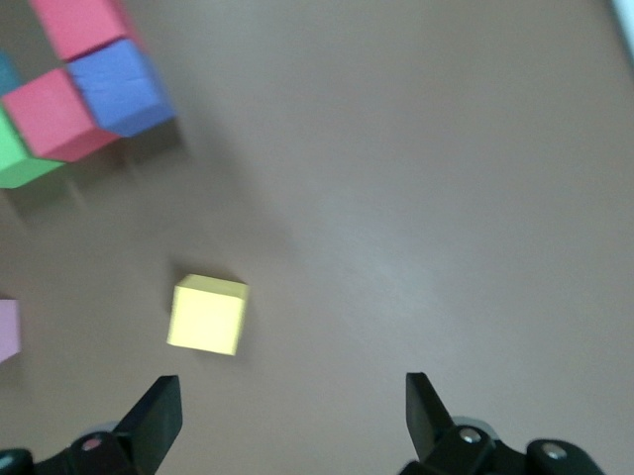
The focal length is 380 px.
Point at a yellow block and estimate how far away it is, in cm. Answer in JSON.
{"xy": [208, 307], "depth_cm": 37.2}
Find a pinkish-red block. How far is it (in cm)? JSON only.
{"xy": [47, 109], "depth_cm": 34.4}
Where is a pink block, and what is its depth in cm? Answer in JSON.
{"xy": [10, 321], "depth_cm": 40.7}
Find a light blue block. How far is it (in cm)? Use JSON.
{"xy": [117, 81], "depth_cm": 34.5}
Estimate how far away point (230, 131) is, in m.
0.414
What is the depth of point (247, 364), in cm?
44.4
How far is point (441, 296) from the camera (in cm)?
45.3
